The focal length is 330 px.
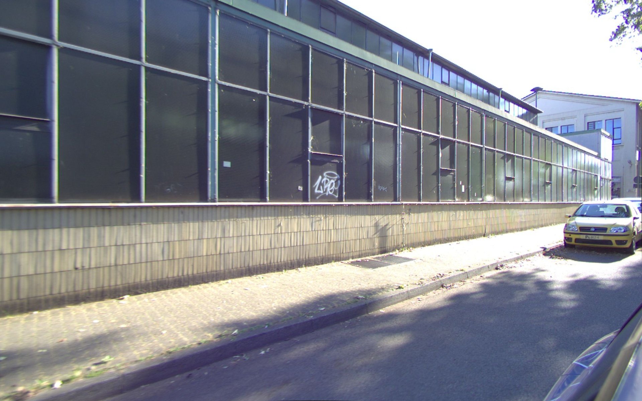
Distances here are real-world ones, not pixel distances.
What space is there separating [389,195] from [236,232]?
13.9 feet

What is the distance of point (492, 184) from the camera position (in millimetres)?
12226

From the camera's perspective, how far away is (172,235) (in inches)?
193

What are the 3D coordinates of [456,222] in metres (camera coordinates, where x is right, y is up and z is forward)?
(4.36, -0.77, 10.33)

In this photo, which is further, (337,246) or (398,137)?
(398,137)

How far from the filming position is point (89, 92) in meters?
4.31

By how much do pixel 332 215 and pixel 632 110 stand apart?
43.4 meters

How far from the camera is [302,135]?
6.55 m

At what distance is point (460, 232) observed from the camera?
412 inches

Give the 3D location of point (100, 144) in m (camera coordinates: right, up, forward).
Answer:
(-2.85, 0.66, 4.38)

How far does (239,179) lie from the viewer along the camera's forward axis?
5685mm

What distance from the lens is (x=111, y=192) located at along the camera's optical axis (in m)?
4.48

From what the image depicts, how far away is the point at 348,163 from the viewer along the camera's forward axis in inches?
290

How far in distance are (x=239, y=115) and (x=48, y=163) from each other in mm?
2739

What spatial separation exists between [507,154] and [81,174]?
45.0ft

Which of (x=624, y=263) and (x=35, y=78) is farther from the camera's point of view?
(x=624, y=263)

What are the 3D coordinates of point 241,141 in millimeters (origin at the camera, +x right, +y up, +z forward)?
(-1286, 914, 5710)

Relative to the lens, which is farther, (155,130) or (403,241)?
(403,241)

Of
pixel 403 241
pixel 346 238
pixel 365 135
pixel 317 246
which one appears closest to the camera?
pixel 317 246

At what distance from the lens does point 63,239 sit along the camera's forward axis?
4.09m

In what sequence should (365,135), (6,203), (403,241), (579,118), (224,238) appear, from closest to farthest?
(6,203) → (224,238) → (365,135) → (403,241) → (579,118)

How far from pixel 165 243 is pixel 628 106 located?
1844 inches

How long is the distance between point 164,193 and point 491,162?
37.1ft
